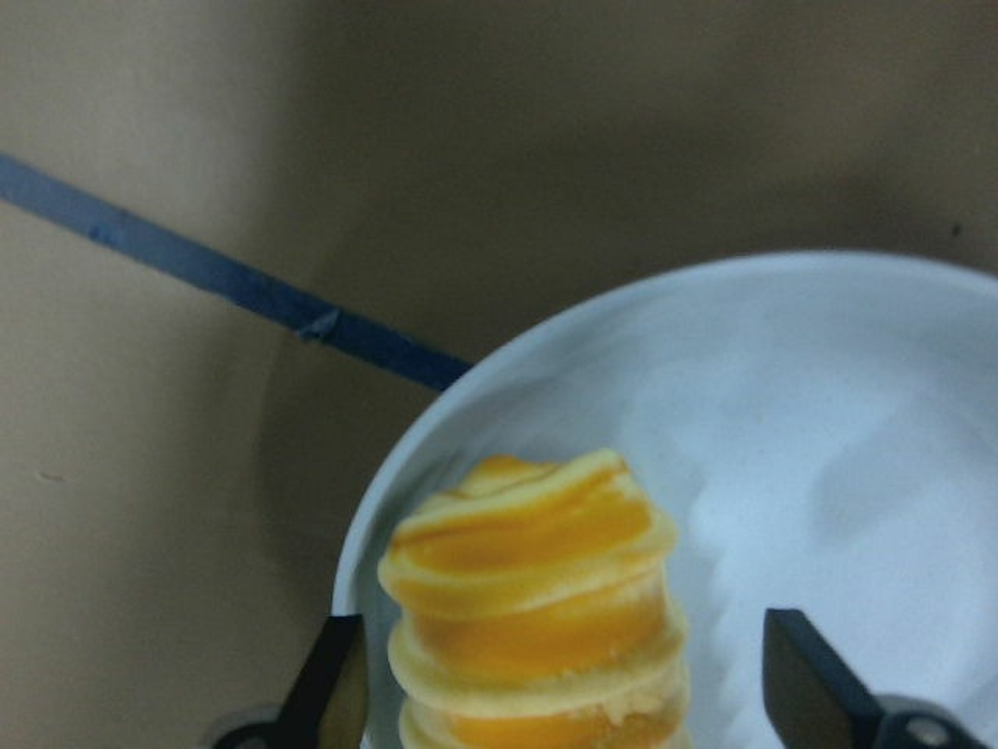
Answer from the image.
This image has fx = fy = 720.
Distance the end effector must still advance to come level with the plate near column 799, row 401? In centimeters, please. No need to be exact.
1 centimeter
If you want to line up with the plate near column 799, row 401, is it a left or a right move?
right
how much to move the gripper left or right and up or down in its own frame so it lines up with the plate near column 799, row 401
right 0.056 m / up 0.051 m
